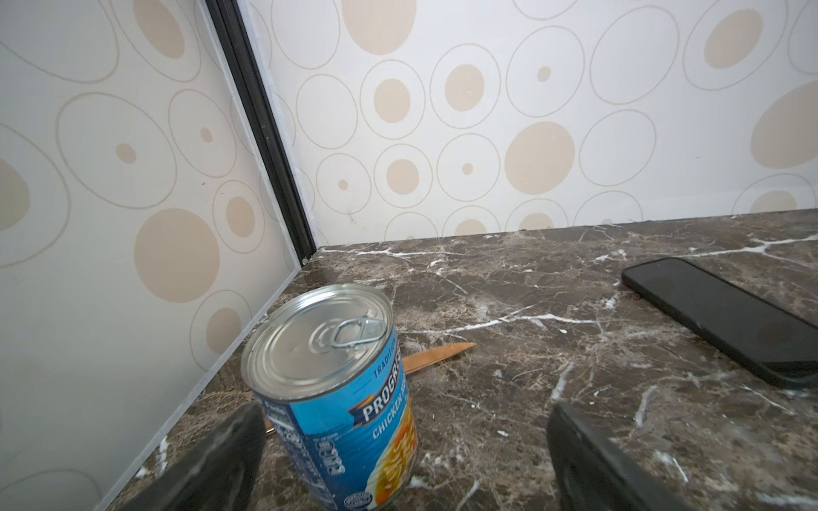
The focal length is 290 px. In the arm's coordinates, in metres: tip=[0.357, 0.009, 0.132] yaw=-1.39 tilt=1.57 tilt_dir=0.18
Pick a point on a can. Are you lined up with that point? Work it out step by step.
Can: at (337, 398)
Going straight down, the gripper lands: below the picture
Gap right in the picture ~ -0.035 m
Gap up in the picture ~ 0.032 m
Picture right, in the arm's axes = (cos(yaw), sin(yaw)) = (cos(-1.39), sin(-1.39)) = (0.180, -0.984)
Picture up, in the arm's axes = (-sin(yaw), cos(yaw)) = (0.984, 0.180)
Move = gap right * picture right + gap up * picture up = -0.035 * (0.180, -0.984) + 0.032 * (0.984, 0.180) = (0.025, 0.040) m
Target = tip + move = (0.357, 0.009) + (0.025, 0.040) = (0.382, 0.049) m
Length of the move = sqrt(0.025**2 + 0.040**2) = 0.047 m
Lined up (within 0.02 m)? 0.047 >= 0.02, so no
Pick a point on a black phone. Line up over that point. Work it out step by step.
Black phone: at (726, 319)
Going straight down, the gripper lands: below the picture
Gap right in the picture ~ 0.272 m
Gap up in the picture ~ 0.135 m
Picture right, in the arm's axes = (cos(yaw), sin(yaw)) = (cos(-1.39), sin(-1.39)) = (0.180, -0.984)
Picture up, in the arm's axes = (-sin(yaw), cos(yaw)) = (0.984, 0.180)
Move = gap right * picture right + gap up * picture up = 0.272 * (0.180, -0.984) + 0.135 * (0.984, 0.180) = (0.182, -0.243) m
Target = tip + move = (0.357, 0.009) + (0.182, -0.243) = (0.539, -0.234) m
Length of the move = sqrt(0.182**2 + (-0.243)**2) = 0.304 m
Lined up already (within 0.02 m)? 0.304 >= 0.02, so no
